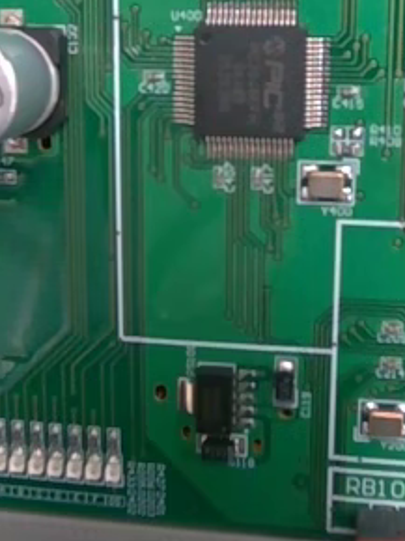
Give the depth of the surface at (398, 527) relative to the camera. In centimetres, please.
7.1 centimetres
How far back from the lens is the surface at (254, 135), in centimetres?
6.4 centimetres
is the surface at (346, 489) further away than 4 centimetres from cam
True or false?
True
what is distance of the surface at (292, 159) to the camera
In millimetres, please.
65 millimetres
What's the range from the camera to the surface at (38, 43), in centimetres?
6.4 centimetres
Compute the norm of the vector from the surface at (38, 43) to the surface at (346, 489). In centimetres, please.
5.1 centimetres
